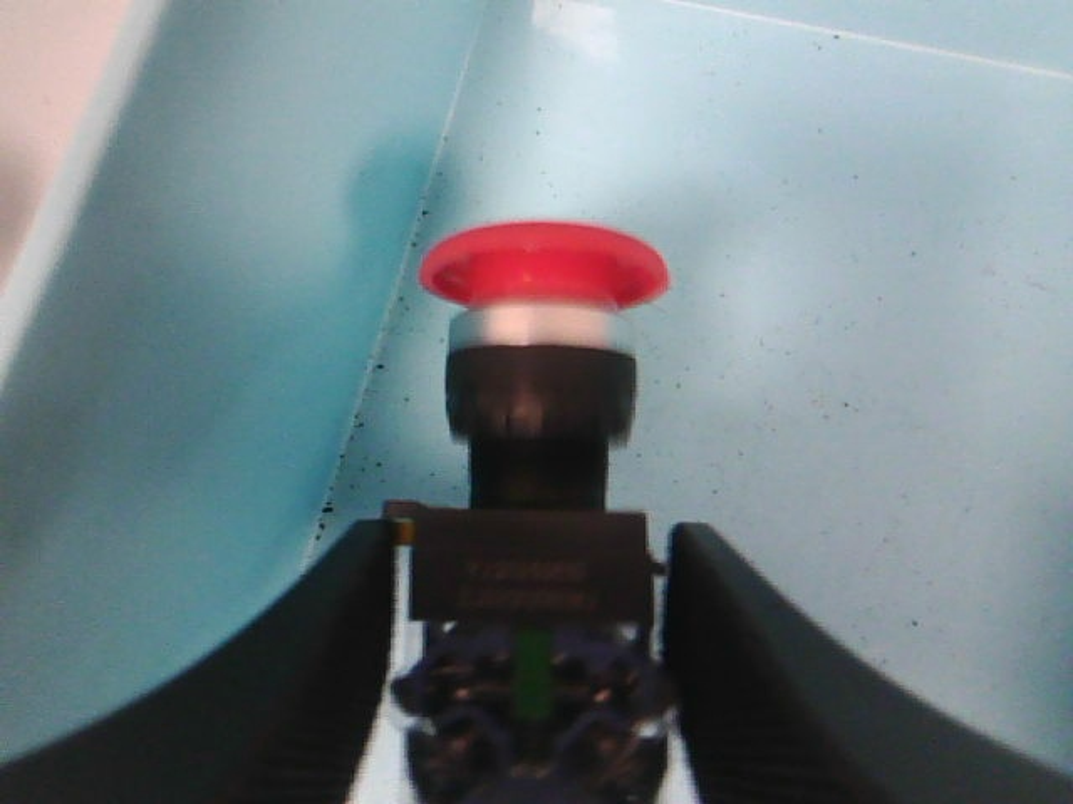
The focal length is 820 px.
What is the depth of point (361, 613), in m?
0.10
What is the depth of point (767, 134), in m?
0.20
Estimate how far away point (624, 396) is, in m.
0.12
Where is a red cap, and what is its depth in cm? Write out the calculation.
Position in the image: (542, 260)
Endpoints: (423, 262), (664, 265)
Span in the image = sqrt((664 - 423)^2 + (265 - 262)^2) = 241 px
Actual span ≈ 3.7 cm
Distance from the camera = focal length * actual span / span in the image = 820 * 3.7 / 241 = 12.6 cm
